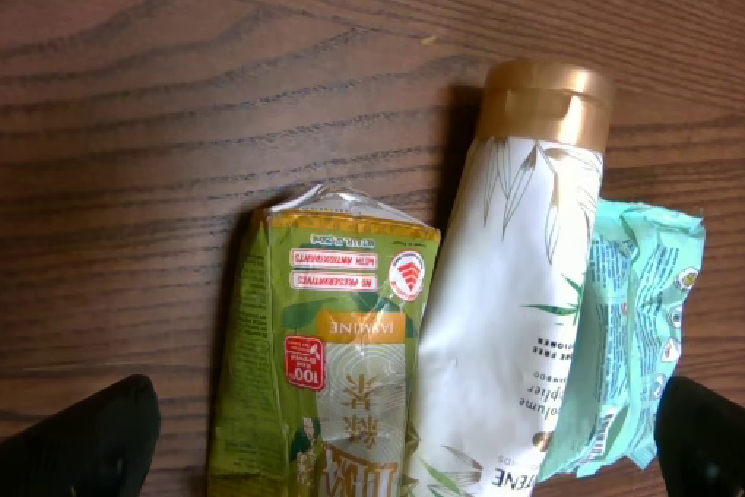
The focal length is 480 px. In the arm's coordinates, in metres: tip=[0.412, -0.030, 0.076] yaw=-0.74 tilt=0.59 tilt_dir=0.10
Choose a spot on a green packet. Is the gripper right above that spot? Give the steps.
Green packet: at (336, 263)
Going straight down, the gripper lands at: (337, 353)
Offset right in the image ≈ 0.000 m
Offset up in the image ≈ 0.025 m
Image right, in the arm's axes = (cos(yaw), sin(yaw)) = (cos(-0.74), sin(-0.74)) = (0.738, -0.674)
Image up, in the arm's axes = (-sin(yaw), cos(yaw)) = (0.674, 0.738)
Move = offset right × image right + offset up × image up = 0.000 × (0.738, -0.674) + 0.025 × (0.674, 0.738) = (0.017, 0.018) m
New position = tip + move = (0.412, -0.030) + (0.017, 0.018) = (0.429, -0.012) m
Length of the move = √(0.017² + 0.018²) = 0.025 m
Lined up (within 0.02 m)? 0.025 ≥ 0.02, so no
